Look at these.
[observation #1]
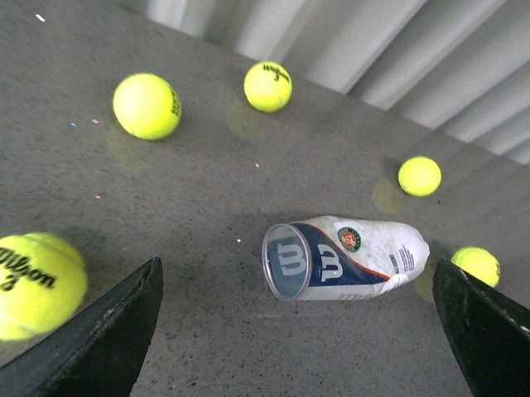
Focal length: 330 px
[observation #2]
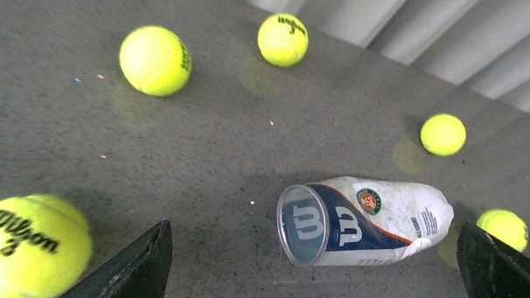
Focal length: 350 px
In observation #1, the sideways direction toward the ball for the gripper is left.
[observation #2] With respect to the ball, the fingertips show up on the right side of the frame.
